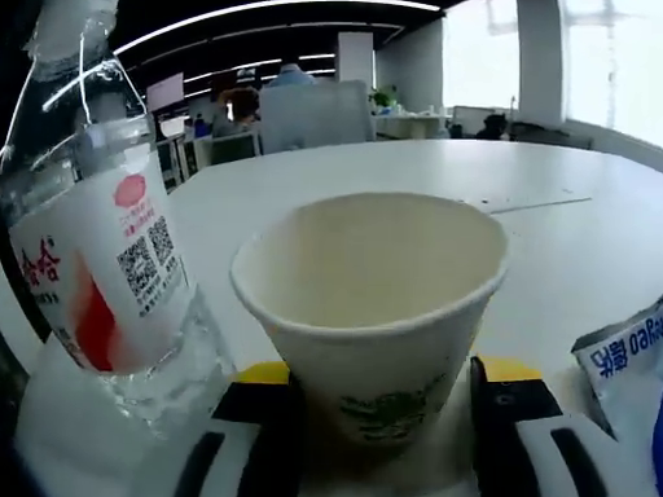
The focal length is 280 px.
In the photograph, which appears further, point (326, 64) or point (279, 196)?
point (326, 64)

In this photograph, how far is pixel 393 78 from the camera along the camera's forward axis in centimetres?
514.9

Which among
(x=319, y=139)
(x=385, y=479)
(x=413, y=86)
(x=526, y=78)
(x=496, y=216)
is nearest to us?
(x=385, y=479)

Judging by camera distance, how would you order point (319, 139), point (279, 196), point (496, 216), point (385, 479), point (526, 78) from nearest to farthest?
point (385, 479)
point (496, 216)
point (279, 196)
point (319, 139)
point (526, 78)

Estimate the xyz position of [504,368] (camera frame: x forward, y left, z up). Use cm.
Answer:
(8.0, -6.2, -4.6)

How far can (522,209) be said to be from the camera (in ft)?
0.886

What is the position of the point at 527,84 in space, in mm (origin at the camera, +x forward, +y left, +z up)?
(1988, -2021, 1801)

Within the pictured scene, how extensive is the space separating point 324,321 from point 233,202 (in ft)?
1.089

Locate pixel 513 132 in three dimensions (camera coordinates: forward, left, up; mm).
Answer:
(2142, -1792, 1195)

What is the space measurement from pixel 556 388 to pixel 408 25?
5925mm

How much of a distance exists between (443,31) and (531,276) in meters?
4.829

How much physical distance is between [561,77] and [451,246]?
300.4cm

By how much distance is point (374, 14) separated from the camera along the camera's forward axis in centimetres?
362.4

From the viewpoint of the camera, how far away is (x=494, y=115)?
193.5 cm

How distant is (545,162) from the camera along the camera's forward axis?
0.518 m

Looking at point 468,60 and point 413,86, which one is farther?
point 413,86

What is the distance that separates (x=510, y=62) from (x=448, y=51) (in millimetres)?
1395

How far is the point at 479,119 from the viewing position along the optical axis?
2194 mm

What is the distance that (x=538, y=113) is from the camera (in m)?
1.991

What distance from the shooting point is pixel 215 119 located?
1.739m

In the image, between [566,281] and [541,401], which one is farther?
[566,281]

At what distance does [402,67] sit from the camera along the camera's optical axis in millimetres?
4651

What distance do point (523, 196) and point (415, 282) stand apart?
323 millimetres
